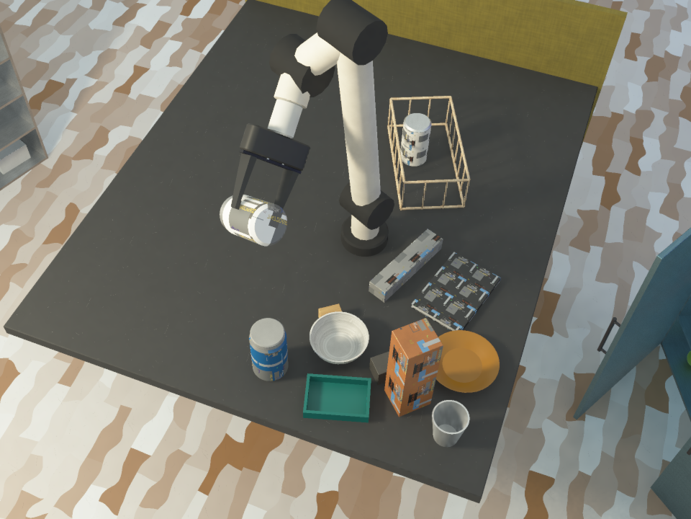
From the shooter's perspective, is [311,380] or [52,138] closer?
[311,380]

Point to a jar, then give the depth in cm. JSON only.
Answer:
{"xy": [268, 349], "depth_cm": 158.2}

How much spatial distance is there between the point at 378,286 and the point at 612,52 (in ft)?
3.058

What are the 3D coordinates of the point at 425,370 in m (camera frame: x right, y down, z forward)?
(0.146, 0.203, 1.529)

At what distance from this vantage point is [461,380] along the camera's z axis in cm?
168.7

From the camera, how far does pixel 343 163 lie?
2051 millimetres

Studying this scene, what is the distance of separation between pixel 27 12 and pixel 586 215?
2.573 meters

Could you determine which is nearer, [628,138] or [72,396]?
[72,396]

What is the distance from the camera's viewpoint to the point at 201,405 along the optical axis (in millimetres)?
2567

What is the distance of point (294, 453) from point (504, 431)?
640 mm

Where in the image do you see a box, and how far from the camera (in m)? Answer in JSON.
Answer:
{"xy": [412, 366], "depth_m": 1.493}

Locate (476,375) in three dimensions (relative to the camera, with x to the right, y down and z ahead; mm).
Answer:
(265, 236, 1694)

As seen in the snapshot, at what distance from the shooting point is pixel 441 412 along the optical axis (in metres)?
1.595

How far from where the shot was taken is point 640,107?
11.301 feet

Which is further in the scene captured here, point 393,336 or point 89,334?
point 89,334

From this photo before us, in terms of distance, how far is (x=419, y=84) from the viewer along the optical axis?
2237mm

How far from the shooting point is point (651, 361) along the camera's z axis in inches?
106.38

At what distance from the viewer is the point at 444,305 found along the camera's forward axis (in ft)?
5.862

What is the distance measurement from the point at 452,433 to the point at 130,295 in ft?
2.460
